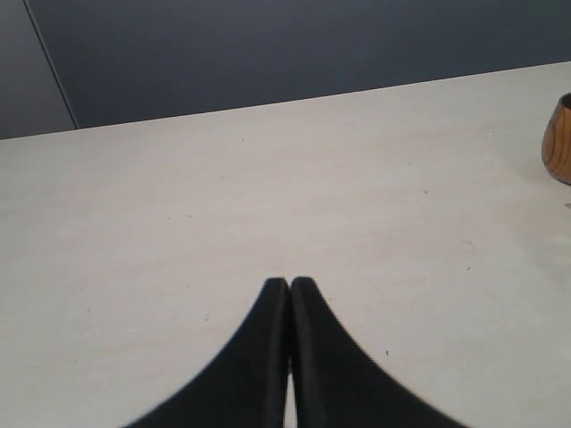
Operator: In a straight line, how far is the cup from the fingertips, in cm? No need to be exact.
Robot: 43 centimetres.
